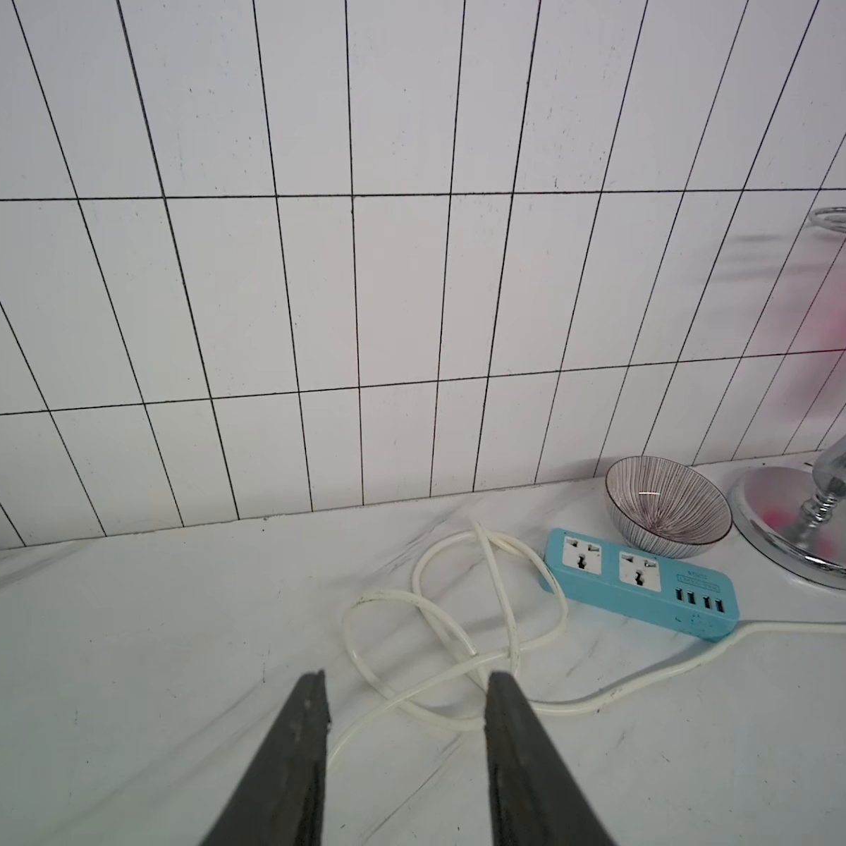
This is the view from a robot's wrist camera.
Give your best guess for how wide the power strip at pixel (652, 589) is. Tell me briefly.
roughly 5.5 cm
